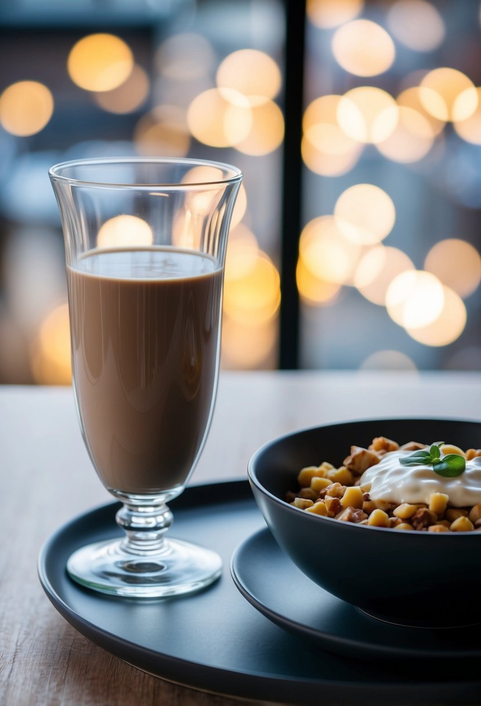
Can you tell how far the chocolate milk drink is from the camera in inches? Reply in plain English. The camera is separated from the chocolate milk drink by 20.3 in.
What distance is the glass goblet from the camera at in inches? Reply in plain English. From where the picture was taken, the glass goblet is about 20.3 in away.
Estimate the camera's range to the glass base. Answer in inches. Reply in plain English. Relative to the camera, the glass base sits at a depth of 20.8 in.
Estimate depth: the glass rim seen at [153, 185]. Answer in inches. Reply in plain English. The camera sees the glass rim seen at [153, 185] at a depth of 19.8 in.
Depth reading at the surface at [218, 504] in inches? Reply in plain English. The camera sees the surface at [218, 504] at a depth of 23.3 in.
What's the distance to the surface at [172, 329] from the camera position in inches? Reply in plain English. Seen from the camera, the surface at [172, 329] lies at a depth of 20.3 in.
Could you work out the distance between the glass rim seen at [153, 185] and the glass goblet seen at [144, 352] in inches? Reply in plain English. The glass goblet seen at [144, 352] lies at a distance from the glass rim seen at [153, 185] of about 2.7 in.
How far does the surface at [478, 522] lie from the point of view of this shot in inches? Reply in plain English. The surface at [478, 522] sits 18.2 in from the camera.
